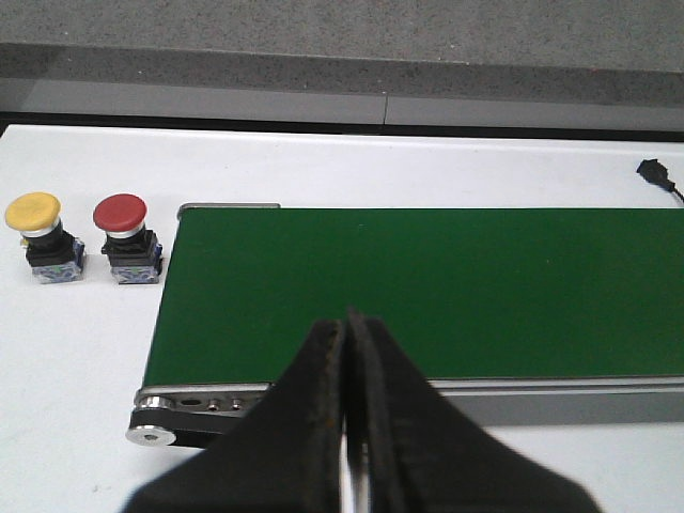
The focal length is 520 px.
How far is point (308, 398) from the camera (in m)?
0.08
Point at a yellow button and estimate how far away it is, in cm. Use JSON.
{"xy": [32, 213], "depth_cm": 39.5}
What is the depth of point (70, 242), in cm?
43.0
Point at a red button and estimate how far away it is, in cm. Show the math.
Pixel: (120, 213)
Edges: (94, 212), (145, 212)
Apparent size = 145 - 94 = 51 px
Physical size ≈ 3.7 cm
Depth = focal length × physical size / apparent size = 520 × 3.7 / 51 = 37.7 cm
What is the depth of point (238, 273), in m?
0.38
